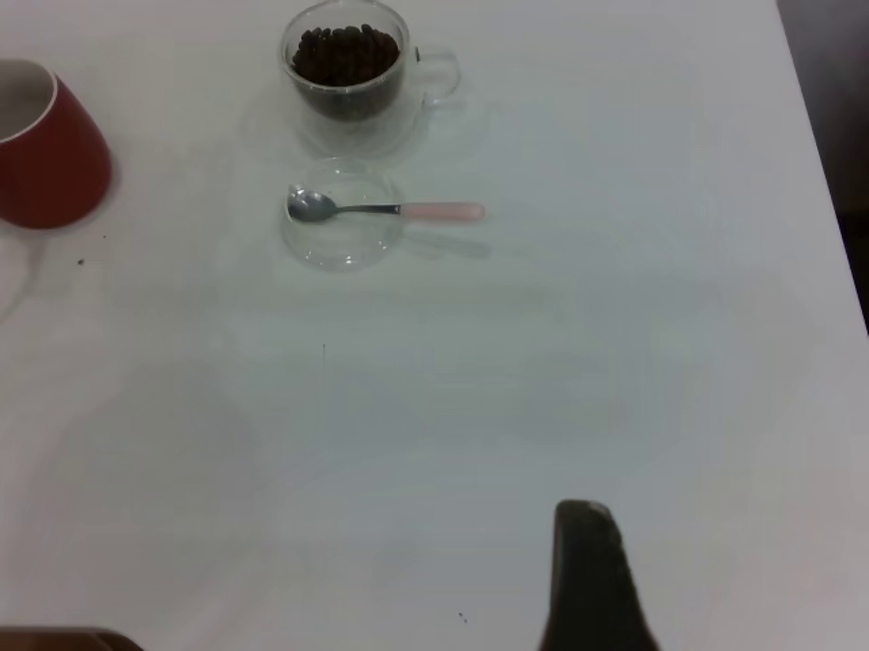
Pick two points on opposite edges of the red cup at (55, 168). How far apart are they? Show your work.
Physical size ≈ 10.4 cm
Endpoints: (55, 75), (55, 227)
Apparent size = 227 - 75 = 152 px
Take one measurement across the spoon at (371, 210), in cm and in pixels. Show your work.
Physical size ≈ 13.3 cm
Endpoints: (286, 202), (476, 220)
Apparent size = sqrt((476 - 286)^2 + (220 - 202)^2) = 191 px
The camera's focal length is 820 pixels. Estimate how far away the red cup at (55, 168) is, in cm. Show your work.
Depth = focal length * physical size / apparent size = 820 * 10.4 / 152 = 56.1 cm
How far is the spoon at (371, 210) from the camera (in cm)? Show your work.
Depth = focal length * physical size / apparent size = 820 * 13.3 / 191 = 57.1 cm
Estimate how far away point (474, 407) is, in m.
0.506
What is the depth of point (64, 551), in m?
0.477
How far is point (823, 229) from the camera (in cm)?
55.5
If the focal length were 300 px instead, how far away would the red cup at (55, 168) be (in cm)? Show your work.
Depth = focal length * physical size / apparent size = 300 * 10.4 / 152 = 20.5 cm
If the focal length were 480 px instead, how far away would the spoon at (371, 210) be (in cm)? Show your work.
Depth = focal length * physical size / apparent size = 480 * 13.3 / 191 = 33.4 cm
